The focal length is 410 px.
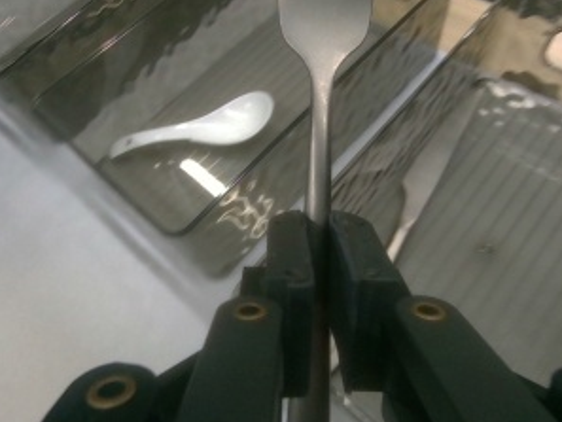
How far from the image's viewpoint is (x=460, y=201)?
0.895 ft

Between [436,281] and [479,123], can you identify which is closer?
[436,281]

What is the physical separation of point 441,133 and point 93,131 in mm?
257

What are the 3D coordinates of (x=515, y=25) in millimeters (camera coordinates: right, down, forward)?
(157, -124, 275)

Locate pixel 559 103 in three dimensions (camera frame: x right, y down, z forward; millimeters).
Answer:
(199, -77, 294)

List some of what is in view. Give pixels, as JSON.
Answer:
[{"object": "metal fork", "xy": [318, 131]}]

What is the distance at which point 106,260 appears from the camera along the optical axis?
0.952ft

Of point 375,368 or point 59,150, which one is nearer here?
point 375,368

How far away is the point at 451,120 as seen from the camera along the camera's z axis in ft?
0.988

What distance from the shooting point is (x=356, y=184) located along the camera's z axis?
0.231 m

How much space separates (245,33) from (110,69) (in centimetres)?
13.3

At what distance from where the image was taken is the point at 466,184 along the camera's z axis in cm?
27.8

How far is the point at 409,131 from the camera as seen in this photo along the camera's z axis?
25.2 centimetres

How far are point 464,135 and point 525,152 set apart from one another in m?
0.041

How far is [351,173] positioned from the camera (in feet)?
0.701

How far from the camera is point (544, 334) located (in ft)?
0.754

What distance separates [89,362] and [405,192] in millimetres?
234

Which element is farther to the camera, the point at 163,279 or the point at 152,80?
the point at 152,80
